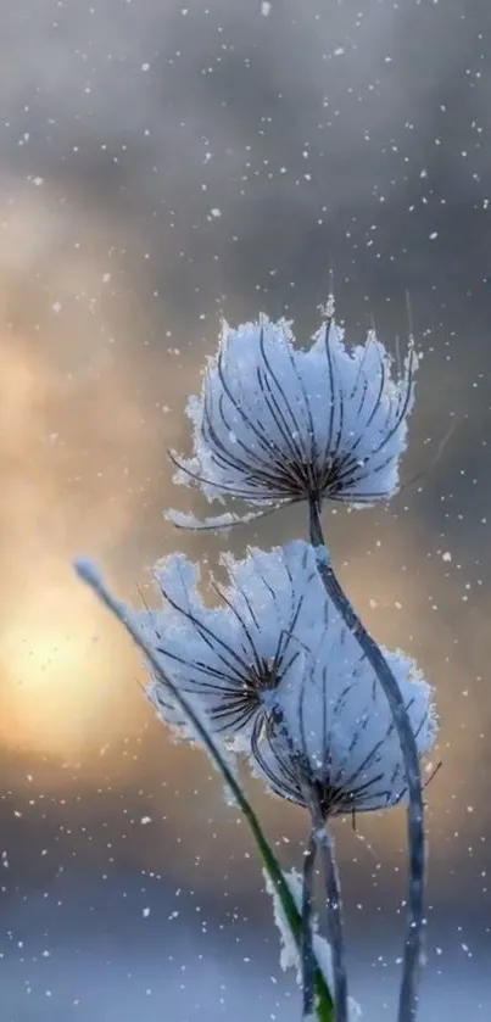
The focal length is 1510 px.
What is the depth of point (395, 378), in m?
0.381
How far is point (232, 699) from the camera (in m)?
0.366
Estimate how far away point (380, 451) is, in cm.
37.3
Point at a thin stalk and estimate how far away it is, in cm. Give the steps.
Position in the image: (307, 932)
Edges: (307, 1017), (312, 832)
Span in pixels = √((312 - 307)² + (1017 - 832)²) = 185 px
Real span ≈ 4.2 cm
Depth = focal length × real span / span in pixels = 1510 × 4.2 / 185 = 34.3 cm
